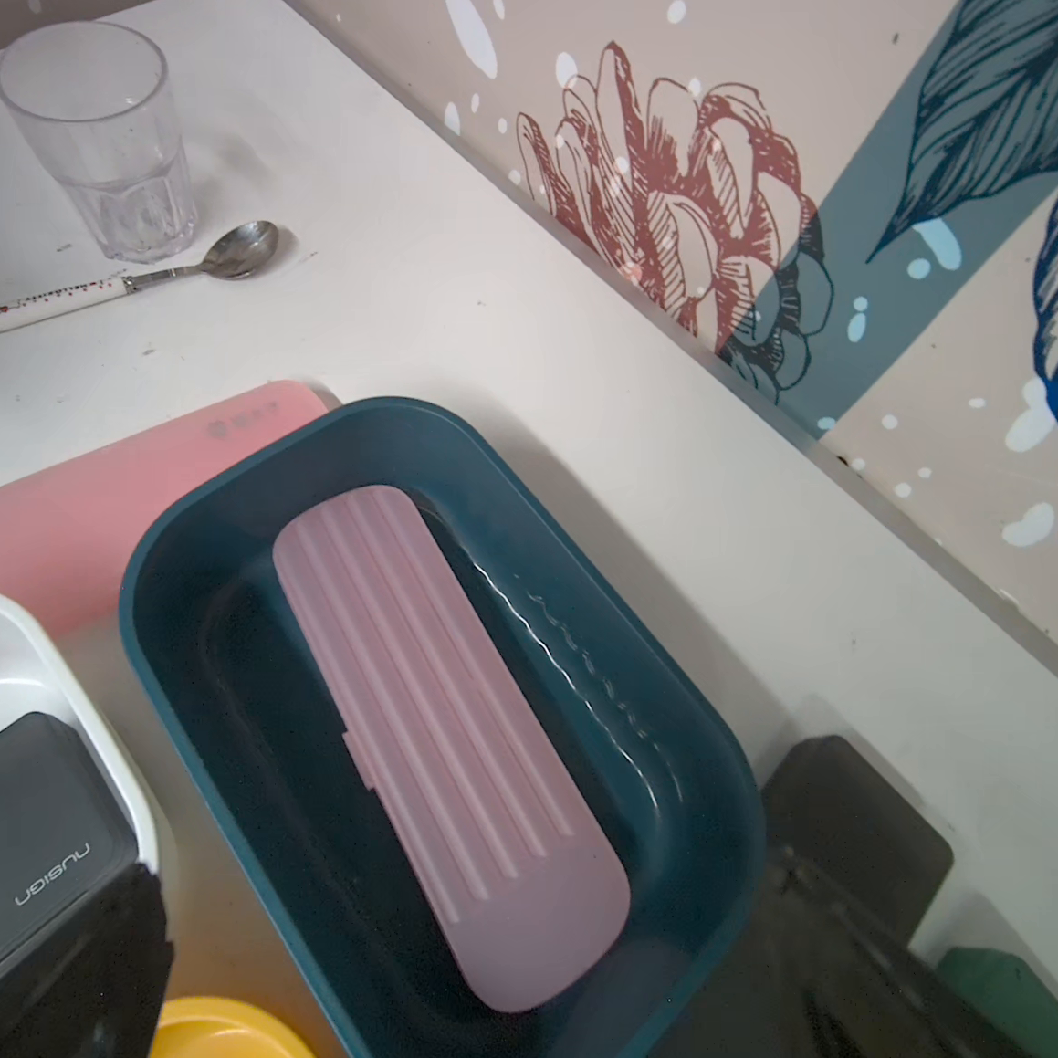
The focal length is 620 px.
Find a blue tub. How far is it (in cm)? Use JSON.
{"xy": [650, 750], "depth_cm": 27.8}
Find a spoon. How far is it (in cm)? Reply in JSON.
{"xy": [242, 248], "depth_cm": 39.6}
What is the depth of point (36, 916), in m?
0.22
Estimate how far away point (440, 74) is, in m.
0.51
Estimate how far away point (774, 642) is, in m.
0.33
